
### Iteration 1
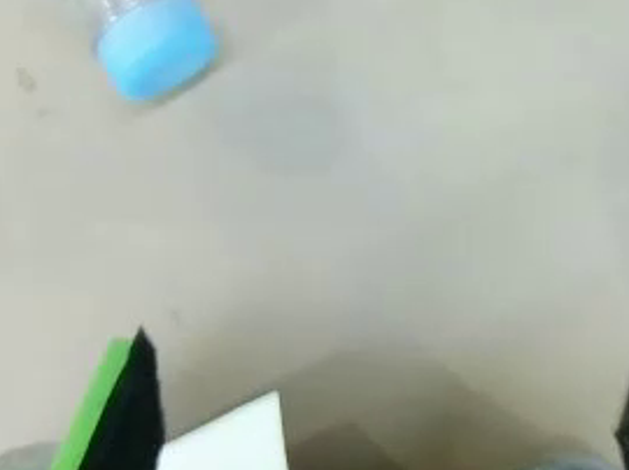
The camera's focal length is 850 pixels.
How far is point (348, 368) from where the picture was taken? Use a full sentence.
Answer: The estimated depth of point (348, 368) from the camera is 253 millimetres.
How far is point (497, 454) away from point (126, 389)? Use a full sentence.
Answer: The actual distance between point (497, 454) and point (126, 389) is close to 152 millimetres.
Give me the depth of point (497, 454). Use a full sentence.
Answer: Along the camera's viewing axis, point (497, 454) is 247 millimetres out.

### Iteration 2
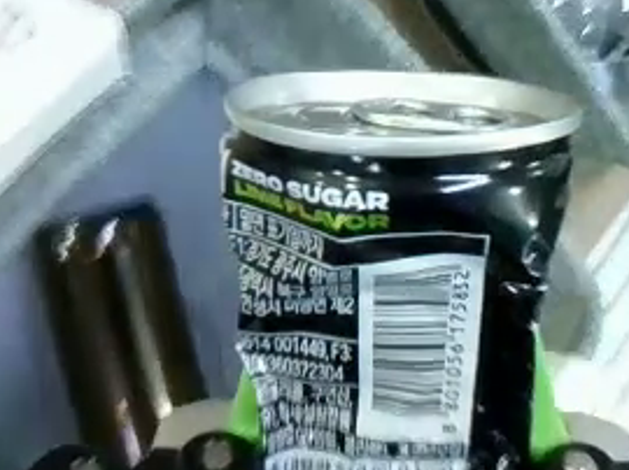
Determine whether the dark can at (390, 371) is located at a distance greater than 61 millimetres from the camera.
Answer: Yep.
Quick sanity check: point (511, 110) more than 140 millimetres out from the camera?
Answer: Nope.
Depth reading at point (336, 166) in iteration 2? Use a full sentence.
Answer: The image puts point (336, 166) in iteration 2 at a depth of 102 millimetres.
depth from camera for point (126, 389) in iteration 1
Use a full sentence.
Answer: The camera sees point (126, 389) in iteration 1 at a depth of 127 millimetres.

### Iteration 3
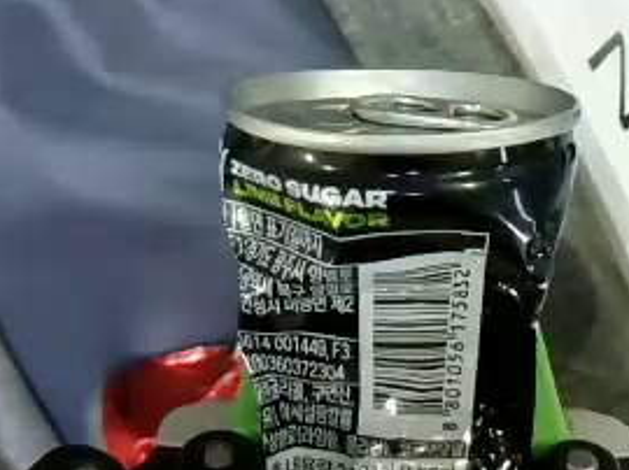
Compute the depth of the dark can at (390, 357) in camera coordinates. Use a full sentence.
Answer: Measured from the camera, the dark can at (390, 357) is 106 millimetres away.
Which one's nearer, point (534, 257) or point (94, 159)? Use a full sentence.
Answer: In the depth comparison of point (534, 257) and point (94, 159), the closer one is point (534, 257).
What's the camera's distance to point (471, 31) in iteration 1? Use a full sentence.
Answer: The z-distance from the camera to point (471, 31) in iteration 1 is 242 millimetres.
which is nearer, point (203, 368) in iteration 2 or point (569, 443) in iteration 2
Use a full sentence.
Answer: Point (203, 368) in iteration 2 and point (569, 443) in iteration 2 differ in depth, and the closer of them is point (569, 443) in iteration 2.
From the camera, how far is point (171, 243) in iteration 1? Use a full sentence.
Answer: From the lens, point (171, 243) in iteration 1 is about 261 millimetres away.
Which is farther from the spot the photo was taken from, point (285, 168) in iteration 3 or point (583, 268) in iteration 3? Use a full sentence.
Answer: Depth comparison of point (285, 168) in iteration 3 and point (583, 268) in iteration 3: the farther is point (583, 268) in iteration 3.
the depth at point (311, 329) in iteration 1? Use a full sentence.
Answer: The camera sees point (311, 329) in iteration 1 at a depth of 254 millimetres.
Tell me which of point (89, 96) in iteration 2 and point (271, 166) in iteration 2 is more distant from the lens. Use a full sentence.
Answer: Between point (89, 96) in iteration 2 and point (271, 166) in iteration 2, the one lying at greater depth is point (89, 96) in iteration 2.
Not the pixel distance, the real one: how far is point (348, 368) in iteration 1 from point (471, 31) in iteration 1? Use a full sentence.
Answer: Measured in 3D, the distance from point (348, 368) in iteration 1 to point (471, 31) in iteration 1 is 108 millimetres.
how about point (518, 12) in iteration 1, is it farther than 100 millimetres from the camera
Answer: Yep.
